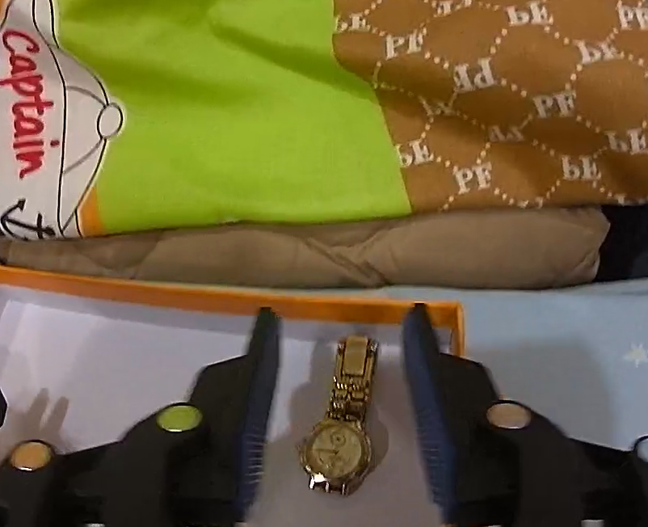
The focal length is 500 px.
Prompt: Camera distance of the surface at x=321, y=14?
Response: 7.9 inches

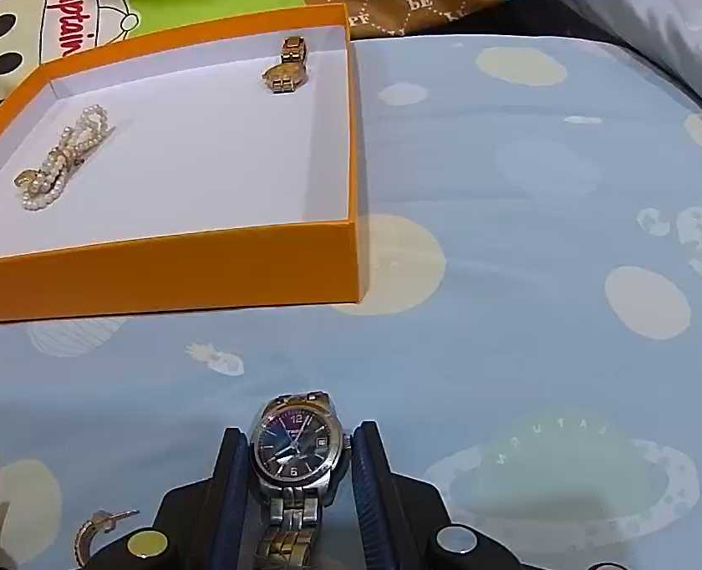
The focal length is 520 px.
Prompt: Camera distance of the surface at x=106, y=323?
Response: 6.3 inches

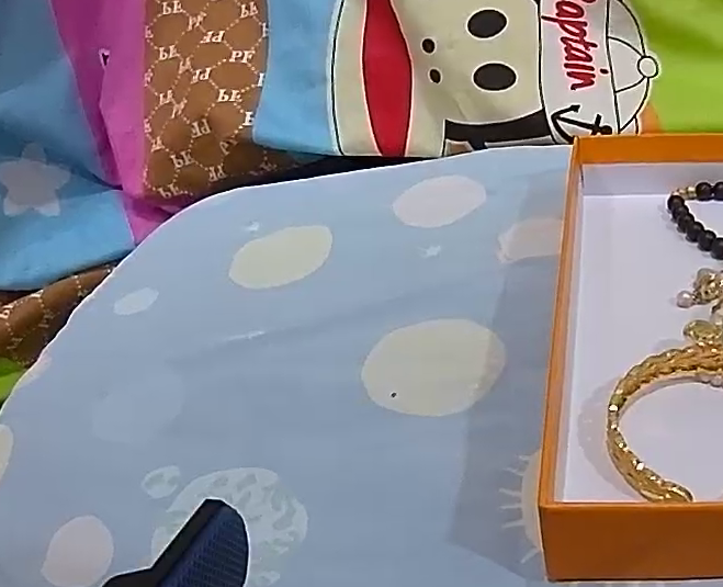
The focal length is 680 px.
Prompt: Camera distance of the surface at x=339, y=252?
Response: 12.3 inches

